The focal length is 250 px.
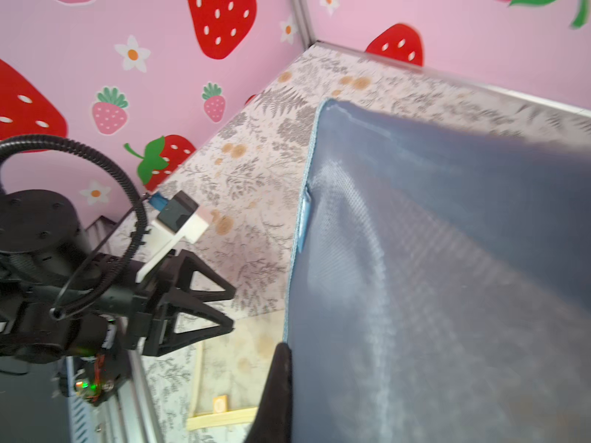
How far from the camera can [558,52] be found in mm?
353

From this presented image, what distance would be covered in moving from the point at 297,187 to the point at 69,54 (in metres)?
0.483

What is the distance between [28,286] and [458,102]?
61.9 cm

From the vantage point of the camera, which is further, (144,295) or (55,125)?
(55,125)

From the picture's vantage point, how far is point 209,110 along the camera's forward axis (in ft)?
2.162

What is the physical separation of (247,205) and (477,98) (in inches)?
17.35

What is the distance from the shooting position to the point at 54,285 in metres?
0.222

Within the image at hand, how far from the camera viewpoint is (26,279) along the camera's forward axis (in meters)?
0.210

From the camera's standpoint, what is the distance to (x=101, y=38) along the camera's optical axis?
1.523 ft

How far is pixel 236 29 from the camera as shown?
0.599 metres

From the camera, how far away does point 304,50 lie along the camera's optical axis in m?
0.739

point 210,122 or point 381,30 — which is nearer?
point 381,30

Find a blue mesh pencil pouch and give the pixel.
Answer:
[479,269]

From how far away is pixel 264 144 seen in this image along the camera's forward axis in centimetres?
55.8

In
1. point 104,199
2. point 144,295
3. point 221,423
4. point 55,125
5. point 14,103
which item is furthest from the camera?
point 104,199

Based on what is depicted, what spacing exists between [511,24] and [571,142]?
18.4 centimetres

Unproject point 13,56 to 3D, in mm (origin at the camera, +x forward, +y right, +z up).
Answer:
(411, -482, 262)

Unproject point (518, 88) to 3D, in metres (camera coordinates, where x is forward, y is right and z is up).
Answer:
(0.413, 0.367, 0.205)
